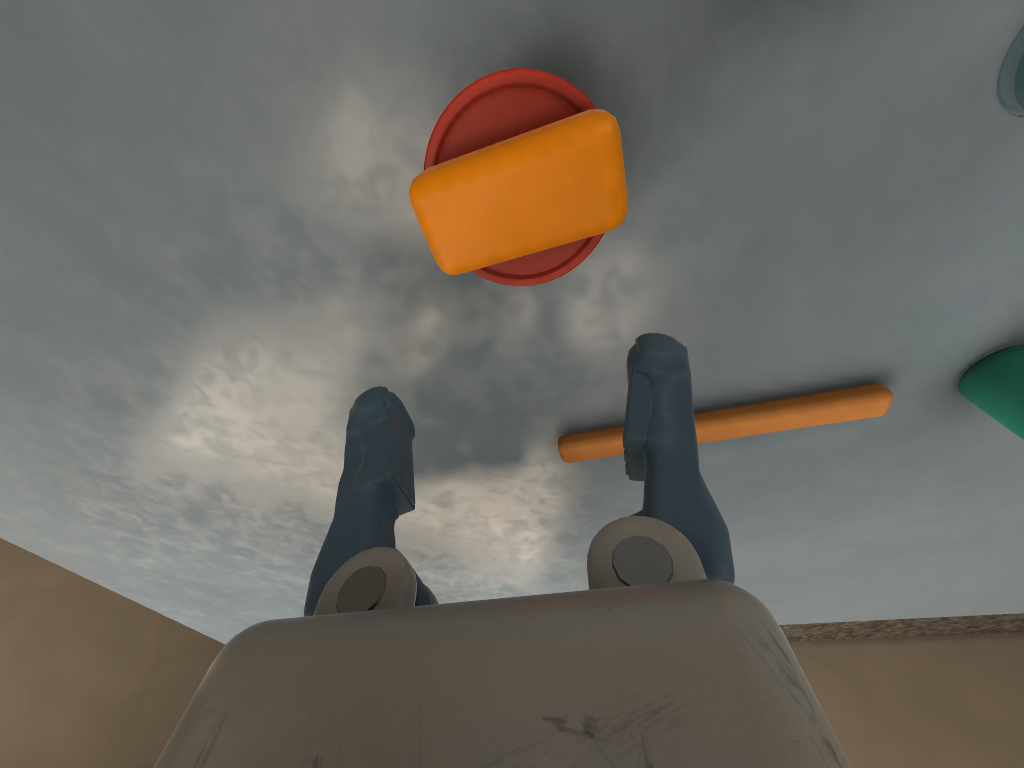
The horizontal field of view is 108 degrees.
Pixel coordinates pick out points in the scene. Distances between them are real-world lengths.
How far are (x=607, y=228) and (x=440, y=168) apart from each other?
0.08m

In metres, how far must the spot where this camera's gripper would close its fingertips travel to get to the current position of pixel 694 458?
0.06

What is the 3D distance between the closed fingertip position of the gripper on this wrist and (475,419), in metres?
0.27

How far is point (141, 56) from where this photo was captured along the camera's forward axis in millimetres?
220

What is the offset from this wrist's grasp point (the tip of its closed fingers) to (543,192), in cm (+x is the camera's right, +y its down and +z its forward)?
(1.4, -8.7, 4.3)

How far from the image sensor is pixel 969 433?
1.211 feet

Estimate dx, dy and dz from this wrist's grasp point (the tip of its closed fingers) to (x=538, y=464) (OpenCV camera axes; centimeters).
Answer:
(3.1, 9.3, 30.9)

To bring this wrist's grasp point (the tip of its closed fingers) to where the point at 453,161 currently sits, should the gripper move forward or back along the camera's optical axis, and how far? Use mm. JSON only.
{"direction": "forward", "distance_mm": 45}

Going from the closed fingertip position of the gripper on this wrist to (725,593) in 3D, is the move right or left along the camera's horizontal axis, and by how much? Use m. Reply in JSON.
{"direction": "right", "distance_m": 0.024}

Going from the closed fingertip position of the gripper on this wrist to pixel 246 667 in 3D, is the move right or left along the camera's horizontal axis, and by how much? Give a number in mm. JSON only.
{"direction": "left", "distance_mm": 34}

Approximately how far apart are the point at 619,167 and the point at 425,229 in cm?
9.3

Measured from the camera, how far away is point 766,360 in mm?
328

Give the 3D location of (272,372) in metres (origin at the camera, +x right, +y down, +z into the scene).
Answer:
(-0.237, -0.011, 0.366)

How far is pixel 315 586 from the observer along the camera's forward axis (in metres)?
0.07

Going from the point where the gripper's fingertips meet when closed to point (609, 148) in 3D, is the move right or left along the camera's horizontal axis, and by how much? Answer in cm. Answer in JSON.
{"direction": "right", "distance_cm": 4.1}

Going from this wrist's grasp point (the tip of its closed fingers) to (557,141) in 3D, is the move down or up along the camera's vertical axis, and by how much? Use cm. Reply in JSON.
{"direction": "up", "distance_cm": 10.2}

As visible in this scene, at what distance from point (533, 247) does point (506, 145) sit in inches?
1.74

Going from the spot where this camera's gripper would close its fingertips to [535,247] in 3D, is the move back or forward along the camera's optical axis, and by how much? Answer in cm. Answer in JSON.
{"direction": "forward", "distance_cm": 5.9}

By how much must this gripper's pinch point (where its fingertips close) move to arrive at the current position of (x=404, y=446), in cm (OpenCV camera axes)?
(-3.3, 1.8, -1.2)

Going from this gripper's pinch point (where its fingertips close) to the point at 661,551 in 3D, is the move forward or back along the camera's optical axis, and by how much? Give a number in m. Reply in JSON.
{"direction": "back", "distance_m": 0.063}
